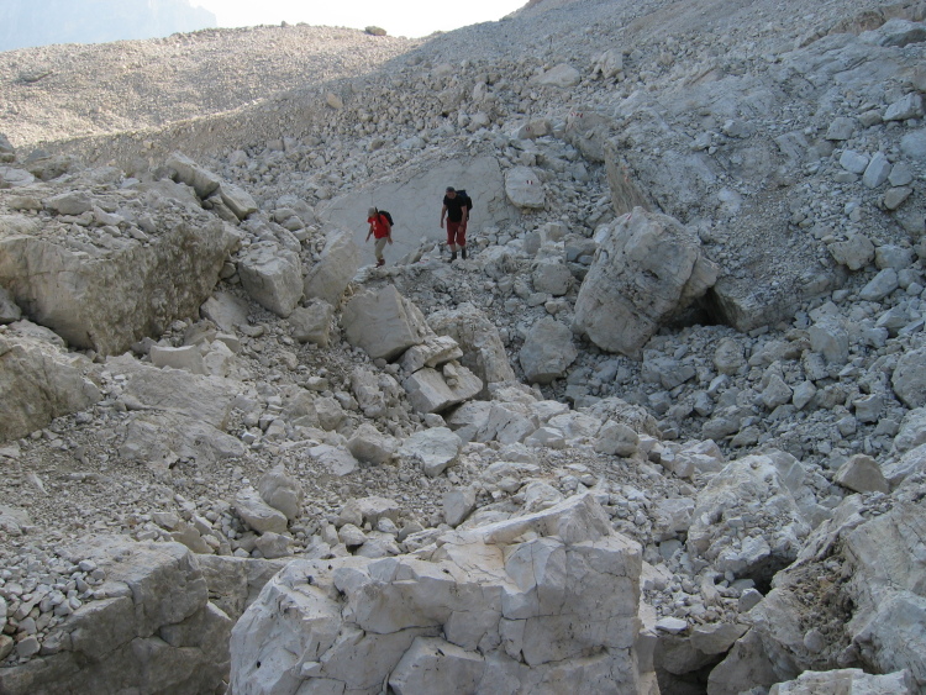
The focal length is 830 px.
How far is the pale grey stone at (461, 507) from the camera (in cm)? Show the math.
Endpoints: (457, 488), (457, 525)
Actual size ≈ 23.9 cm
Apparent size = 525 - 488 = 37 px
Distance from the camera = focal length × actual size / apparent size = 830 × 23.9 / 37 = 536.1 cm
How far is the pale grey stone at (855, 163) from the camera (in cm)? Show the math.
Endpoints: (840, 156), (866, 167)
Actual size ≈ 32.5 cm
Apparent size = √((866 - 840)² + (167 - 156)²) = 28 px
Distance from the camera = focal length × actual size / apparent size = 830 × 32.5 / 28 = 963.4 cm
